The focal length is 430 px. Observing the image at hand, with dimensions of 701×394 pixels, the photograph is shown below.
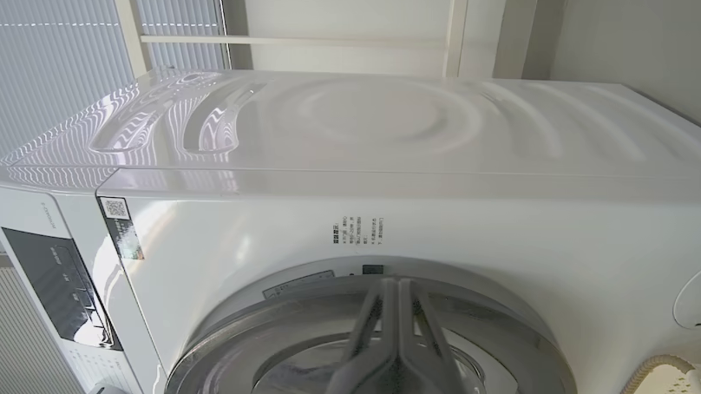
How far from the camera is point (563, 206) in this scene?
0.355m

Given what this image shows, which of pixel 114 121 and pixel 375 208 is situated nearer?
pixel 375 208

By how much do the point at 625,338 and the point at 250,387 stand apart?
1.375 feet

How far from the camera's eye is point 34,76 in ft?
3.812

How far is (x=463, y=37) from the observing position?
1.076 metres

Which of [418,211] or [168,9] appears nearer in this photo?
[418,211]

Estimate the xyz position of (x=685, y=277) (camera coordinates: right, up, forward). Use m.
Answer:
(0.336, -0.080, 0.388)

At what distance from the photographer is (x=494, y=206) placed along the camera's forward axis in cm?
35.9

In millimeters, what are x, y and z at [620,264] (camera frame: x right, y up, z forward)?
(261, -64, 383)

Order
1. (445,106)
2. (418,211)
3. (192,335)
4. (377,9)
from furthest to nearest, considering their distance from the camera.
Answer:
(377,9)
(445,106)
(192,335)
(418,211)

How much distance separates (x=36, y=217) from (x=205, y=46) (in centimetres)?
82.0

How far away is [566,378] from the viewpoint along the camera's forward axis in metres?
0.394

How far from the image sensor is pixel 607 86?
64.4 centimetres

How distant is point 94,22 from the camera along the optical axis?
3.606 feet

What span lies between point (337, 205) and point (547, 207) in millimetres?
182

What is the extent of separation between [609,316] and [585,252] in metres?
0.098

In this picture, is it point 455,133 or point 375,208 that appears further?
point 455,133

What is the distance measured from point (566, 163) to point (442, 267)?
0.166 meters

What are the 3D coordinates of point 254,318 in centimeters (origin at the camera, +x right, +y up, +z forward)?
(-8.5, -10.9, 37.9)

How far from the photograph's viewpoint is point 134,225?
39.1 centimetres

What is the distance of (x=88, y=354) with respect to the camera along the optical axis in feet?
1.641

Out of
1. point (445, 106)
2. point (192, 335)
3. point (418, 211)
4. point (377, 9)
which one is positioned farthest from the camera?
point (377, 9)

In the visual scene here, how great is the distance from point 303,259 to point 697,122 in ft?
1.813
